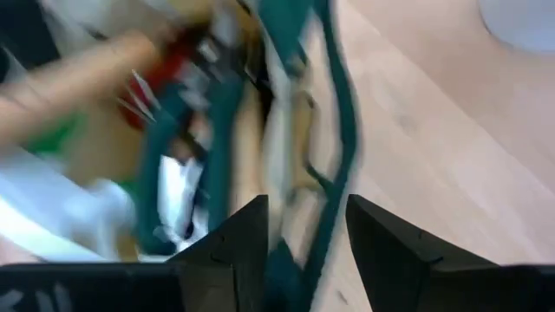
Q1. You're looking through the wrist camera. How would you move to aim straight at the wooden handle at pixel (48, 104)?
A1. 11.1 cm to the left, then 3.5 cm up.

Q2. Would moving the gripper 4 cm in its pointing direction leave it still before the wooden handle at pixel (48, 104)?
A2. No.

